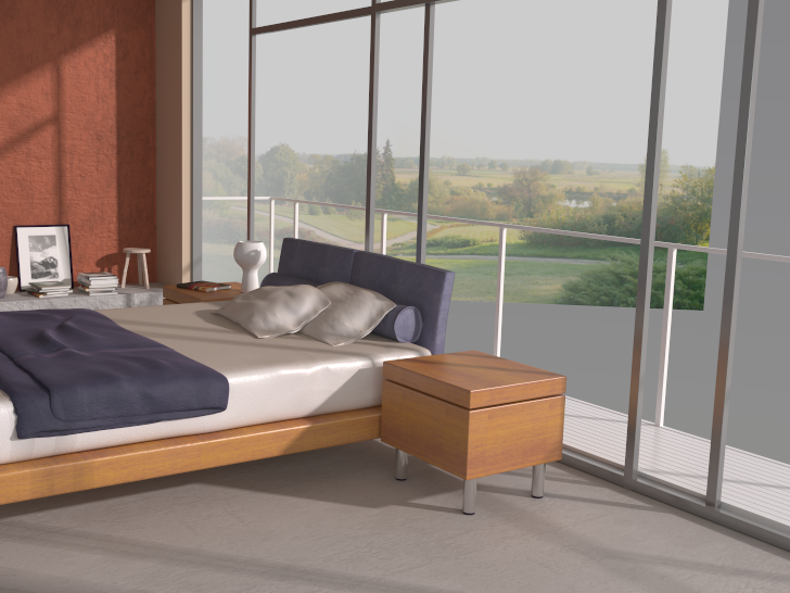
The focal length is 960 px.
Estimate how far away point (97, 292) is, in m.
8.19
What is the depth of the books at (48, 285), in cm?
798.4
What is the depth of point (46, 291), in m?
7.99
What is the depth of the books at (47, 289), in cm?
798.4
